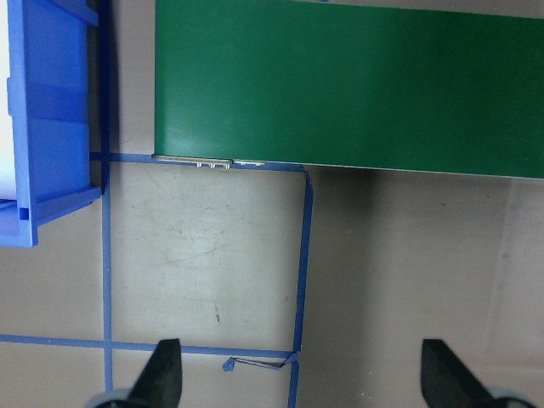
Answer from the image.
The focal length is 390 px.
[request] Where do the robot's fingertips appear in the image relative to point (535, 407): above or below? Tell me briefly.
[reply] The robot's fingertips appear above point (535, 407) in the image.
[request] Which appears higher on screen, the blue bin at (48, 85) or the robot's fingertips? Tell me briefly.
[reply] The blue bin at (48, 85) is higher in the picture.
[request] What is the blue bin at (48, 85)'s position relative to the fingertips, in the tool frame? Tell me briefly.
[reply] The blue bin at (48, 85) is 220 mm left, 144 mm up and 214 mm forward.
